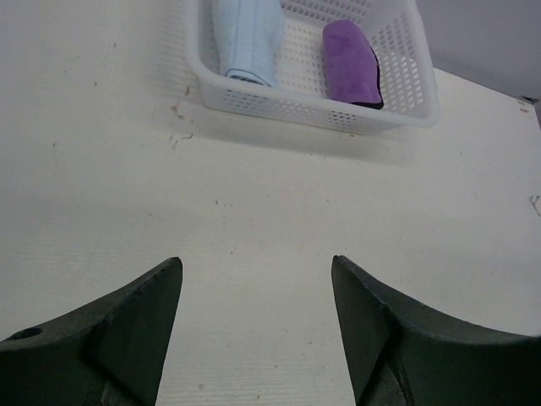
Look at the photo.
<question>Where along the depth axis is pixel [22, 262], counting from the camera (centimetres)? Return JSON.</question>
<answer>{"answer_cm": 30.9}</answer>
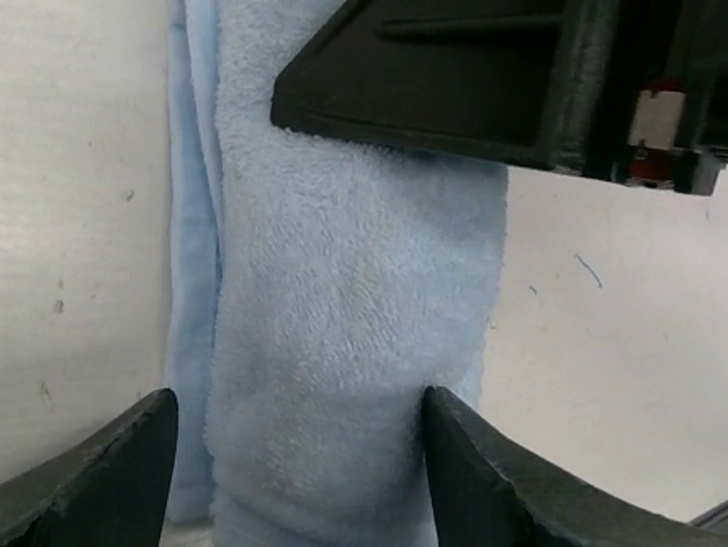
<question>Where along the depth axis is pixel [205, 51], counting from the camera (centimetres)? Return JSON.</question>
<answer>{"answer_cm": 18.5}</answer>
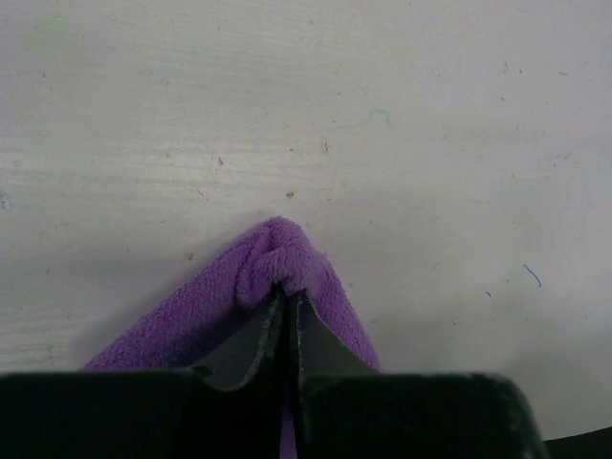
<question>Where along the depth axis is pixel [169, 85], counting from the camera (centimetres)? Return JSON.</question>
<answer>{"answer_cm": 14.2}</answer>
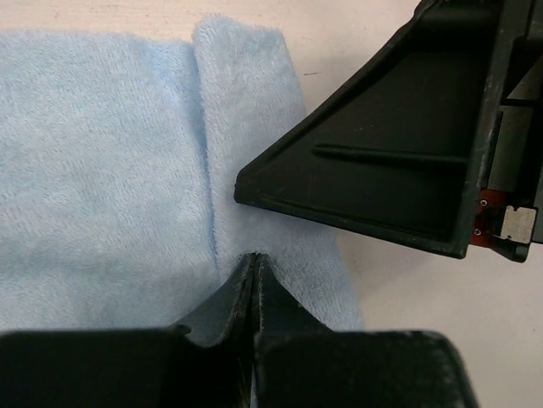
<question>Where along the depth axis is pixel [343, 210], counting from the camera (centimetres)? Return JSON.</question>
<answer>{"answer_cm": 10.7}</answer>
